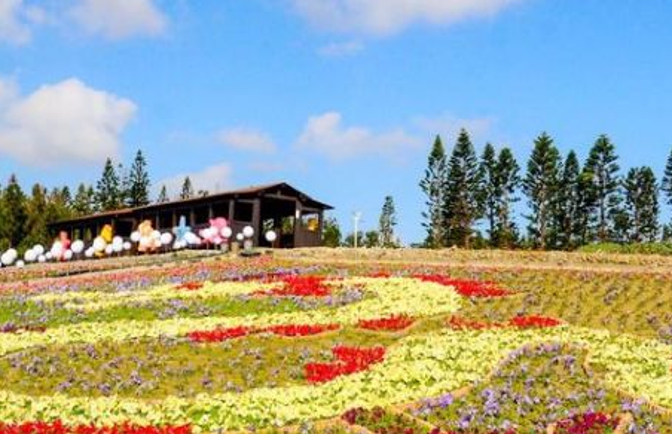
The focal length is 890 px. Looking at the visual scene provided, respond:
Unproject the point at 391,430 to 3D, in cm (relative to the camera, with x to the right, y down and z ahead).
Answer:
(84, 318, 1324)

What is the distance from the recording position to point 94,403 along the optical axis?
15.1 m

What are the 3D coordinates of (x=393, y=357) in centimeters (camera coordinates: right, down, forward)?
(115, 280, 1764)

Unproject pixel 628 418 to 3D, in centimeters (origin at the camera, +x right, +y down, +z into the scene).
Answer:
(454, 314, 1353)

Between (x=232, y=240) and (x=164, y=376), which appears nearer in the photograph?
(x=164, y=376)

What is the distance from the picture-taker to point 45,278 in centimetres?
3500

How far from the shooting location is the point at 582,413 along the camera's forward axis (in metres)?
13.8

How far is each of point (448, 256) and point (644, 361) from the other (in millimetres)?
20567

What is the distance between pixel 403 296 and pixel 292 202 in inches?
1062

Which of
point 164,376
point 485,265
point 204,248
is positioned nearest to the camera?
point 164,376

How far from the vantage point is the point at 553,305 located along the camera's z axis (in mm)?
23369

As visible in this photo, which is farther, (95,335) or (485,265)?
(485,265)

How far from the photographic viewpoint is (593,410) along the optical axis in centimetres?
1402

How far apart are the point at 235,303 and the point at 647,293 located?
11.8 metres

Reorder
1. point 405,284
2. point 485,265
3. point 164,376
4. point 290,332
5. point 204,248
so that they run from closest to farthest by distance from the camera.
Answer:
point 164,376, point 290,332, point 405,284, point 485,265, point 204,248

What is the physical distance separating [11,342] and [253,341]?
18.3 ft

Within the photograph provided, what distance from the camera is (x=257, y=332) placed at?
65.3ft

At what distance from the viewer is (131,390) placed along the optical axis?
1595 cm

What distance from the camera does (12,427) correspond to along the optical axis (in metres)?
13.8

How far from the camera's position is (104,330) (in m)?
21.3

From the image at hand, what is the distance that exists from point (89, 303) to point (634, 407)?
16714 millimetres

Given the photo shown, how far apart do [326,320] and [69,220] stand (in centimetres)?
5289

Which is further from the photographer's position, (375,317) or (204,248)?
(204,248)
